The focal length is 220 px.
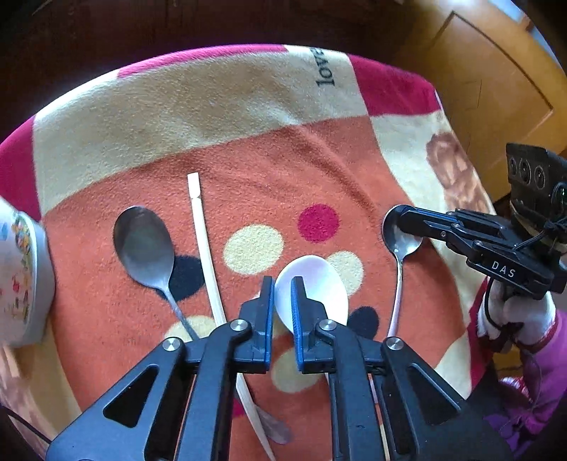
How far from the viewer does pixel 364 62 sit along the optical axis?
0.201 m

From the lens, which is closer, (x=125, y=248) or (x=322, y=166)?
(x=125, y=248)

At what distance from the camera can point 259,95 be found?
0.162 m

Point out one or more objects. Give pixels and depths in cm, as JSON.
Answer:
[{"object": "patterned blanket", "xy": [247, 148], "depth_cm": 16.3}, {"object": "pale chopstick", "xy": [203, 240], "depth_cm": 13.0}, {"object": "white ceramic spoon", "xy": [315, 287], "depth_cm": 13.0}]

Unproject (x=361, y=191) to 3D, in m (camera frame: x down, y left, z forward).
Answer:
(-0.036, -0.070, 0.178)

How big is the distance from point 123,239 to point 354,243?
159mm

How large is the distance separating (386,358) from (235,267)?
9.8 cm

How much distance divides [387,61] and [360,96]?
0.954 m

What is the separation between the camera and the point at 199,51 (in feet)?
0.430

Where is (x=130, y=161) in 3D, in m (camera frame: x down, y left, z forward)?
(-0.053, 0.112, 0.129)

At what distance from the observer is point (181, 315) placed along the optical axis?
113 mm

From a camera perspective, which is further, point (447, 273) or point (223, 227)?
point (447, 273)

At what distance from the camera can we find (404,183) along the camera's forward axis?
20.2 cm

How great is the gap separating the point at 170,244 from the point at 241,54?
0.170m

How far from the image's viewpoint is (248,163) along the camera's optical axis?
16.0 centimetres

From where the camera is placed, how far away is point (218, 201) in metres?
0.145

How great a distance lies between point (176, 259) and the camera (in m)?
0.124

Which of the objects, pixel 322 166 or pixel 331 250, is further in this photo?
pixel 322 166
